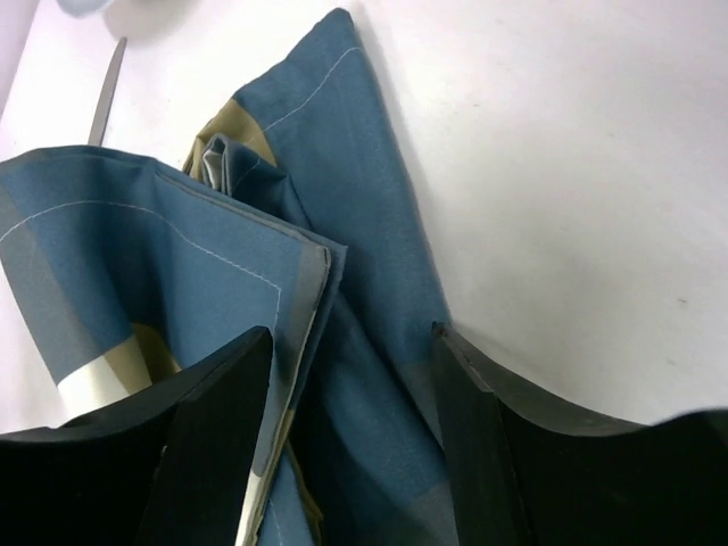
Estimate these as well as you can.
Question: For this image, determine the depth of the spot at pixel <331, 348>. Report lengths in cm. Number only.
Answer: 15.9

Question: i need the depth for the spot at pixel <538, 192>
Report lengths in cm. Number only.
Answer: 13.8

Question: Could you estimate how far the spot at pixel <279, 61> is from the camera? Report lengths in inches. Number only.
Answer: 8.6

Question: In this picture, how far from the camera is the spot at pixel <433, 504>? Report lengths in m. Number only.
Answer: 0.143

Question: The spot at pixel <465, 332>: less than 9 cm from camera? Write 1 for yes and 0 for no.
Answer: 0

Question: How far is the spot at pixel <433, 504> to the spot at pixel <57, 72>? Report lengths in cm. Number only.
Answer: 47.5

